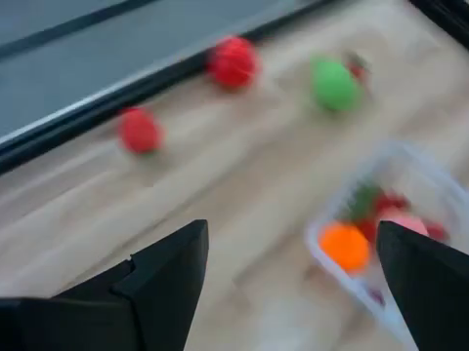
**The tub near column 465, row 226 within 0.2 m of the fingers' ends? Reply YES or NO.**
NO.

